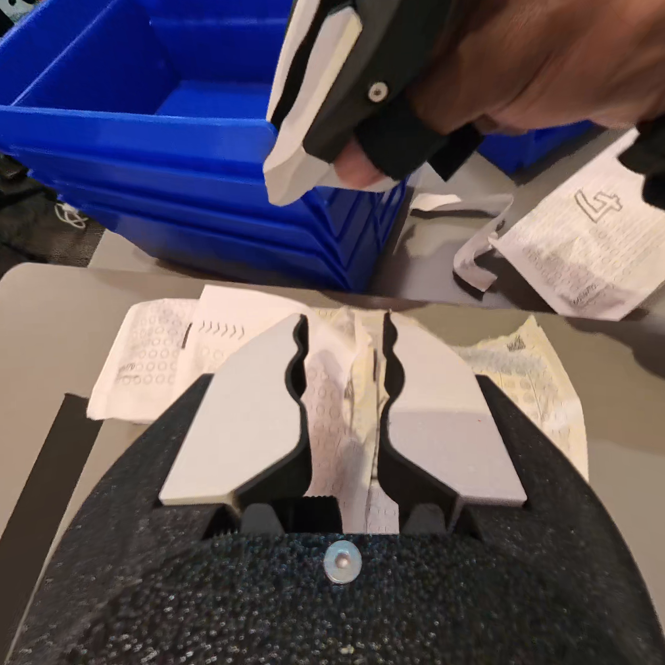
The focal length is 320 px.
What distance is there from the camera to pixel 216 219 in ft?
0.773

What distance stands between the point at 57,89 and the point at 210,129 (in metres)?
0.244

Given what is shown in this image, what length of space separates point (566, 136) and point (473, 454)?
1.369 feet

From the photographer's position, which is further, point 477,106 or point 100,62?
point 100,62

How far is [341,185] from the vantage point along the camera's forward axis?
154 millimetres

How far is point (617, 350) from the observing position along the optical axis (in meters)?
0.208

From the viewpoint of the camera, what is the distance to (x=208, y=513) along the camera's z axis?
0.059m

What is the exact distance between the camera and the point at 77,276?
336 mm

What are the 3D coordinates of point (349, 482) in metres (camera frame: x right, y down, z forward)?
(0.009, 0.079, 0.164)

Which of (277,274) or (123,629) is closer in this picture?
(123,629)

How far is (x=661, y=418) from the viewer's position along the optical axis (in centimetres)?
18.9

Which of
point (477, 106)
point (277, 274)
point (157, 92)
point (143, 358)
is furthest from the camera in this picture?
point (157, 92)

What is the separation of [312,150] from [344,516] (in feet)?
0.560

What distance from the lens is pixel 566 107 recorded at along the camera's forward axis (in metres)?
0.107

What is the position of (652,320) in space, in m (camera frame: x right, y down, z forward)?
(0.285, -0.010, 0.272)

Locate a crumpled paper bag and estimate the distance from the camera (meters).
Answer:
[337,395], 0.168 meters

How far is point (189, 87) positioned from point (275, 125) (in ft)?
1.027

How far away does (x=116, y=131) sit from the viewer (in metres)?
0.190
